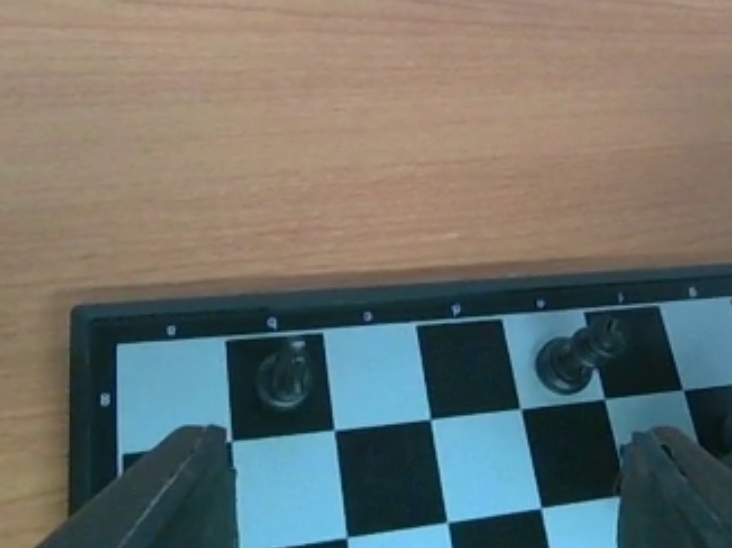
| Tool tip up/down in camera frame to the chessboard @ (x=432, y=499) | Down |
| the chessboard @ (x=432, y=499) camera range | 0.271 meters |
